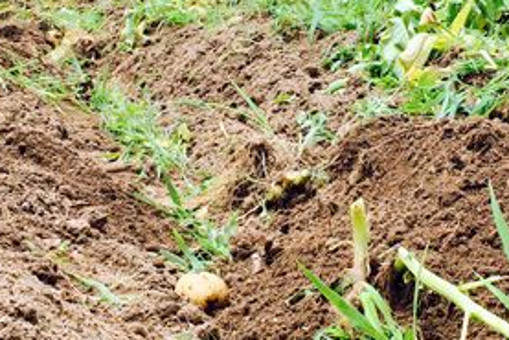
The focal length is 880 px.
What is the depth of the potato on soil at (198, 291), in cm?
201.0
